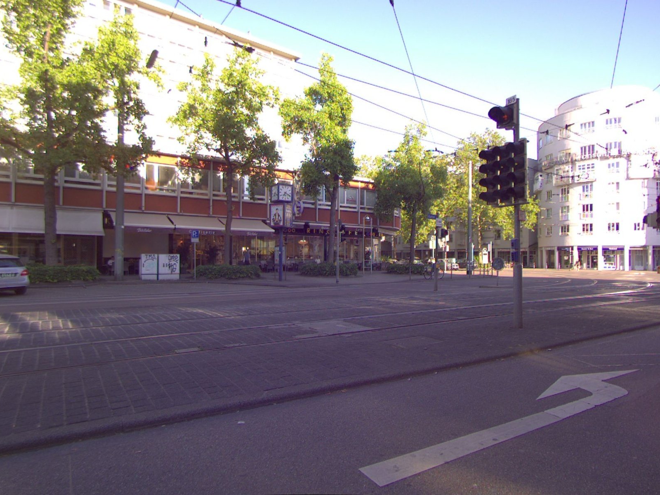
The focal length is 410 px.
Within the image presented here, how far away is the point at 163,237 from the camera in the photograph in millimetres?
28469

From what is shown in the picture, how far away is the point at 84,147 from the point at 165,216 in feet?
23.8

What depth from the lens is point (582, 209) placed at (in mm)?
61101

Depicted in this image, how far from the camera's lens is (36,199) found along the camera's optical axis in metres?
22.6

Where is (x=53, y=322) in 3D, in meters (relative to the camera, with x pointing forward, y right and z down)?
(7.51, -5.26, 1.36)

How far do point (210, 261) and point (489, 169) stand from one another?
21.4 metres

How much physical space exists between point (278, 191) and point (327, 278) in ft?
18.6

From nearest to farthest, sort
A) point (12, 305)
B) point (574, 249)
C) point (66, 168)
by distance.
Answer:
1. point (12, 305)
2. point (66, 168)
3. point (574, 249)

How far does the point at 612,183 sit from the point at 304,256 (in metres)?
49.8

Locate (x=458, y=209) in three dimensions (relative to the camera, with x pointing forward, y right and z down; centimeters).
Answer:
(7202, 2245, -642)

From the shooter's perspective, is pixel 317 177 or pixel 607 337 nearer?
pixel 607 337

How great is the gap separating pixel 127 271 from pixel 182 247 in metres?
3.90

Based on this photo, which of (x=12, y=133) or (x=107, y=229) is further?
(x=107, y=229)

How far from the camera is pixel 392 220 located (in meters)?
39.7

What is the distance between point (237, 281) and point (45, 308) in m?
12.3

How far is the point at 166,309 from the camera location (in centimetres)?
955

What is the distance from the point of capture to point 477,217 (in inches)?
2926

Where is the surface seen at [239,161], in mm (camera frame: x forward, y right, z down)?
(29738, -6711, -6082)

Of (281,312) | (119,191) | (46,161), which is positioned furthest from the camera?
(119,191)

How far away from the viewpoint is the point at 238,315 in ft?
28.4

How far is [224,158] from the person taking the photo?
2501 centimetres

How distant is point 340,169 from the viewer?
31145 millimetres
